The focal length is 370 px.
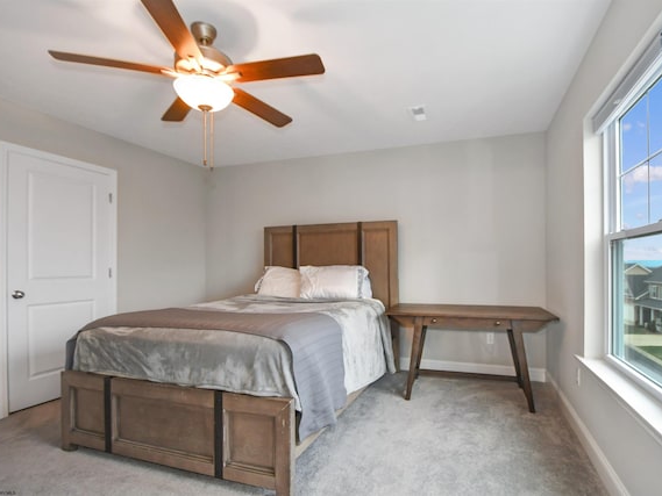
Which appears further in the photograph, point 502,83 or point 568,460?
point 502,83

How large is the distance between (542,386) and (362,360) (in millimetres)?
1818

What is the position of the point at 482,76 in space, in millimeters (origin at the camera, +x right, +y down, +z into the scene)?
(1009, -1148, 2445)

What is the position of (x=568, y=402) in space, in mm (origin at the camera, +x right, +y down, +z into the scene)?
(1660, 1082, 2555)

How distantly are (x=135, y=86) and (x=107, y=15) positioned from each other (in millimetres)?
773

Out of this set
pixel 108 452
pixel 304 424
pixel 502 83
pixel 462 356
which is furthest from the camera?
pixel 462 356

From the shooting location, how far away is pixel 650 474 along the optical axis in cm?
135

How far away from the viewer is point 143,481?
1.93 m

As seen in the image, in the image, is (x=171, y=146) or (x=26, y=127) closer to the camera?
(x=26, y=127)

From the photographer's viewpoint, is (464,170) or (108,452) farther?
(464,170)

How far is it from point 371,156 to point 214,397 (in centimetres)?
298

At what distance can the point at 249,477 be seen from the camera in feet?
5.86

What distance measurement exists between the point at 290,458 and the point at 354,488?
0.41 m

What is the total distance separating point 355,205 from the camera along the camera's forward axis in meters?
4.10

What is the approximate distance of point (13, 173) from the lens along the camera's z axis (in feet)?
9.44

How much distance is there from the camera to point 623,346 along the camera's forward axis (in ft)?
6.40

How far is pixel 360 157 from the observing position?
4085 millimetres

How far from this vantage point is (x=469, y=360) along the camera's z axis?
144 inches

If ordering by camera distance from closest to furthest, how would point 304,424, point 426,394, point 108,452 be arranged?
1. point 304,424
2. point 108,452
3. point 426,394

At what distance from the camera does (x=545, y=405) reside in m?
2.81

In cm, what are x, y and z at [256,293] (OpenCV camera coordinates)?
(-78, 48, 392)

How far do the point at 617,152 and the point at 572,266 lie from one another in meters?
0.78

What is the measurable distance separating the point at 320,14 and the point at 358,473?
2395 mm
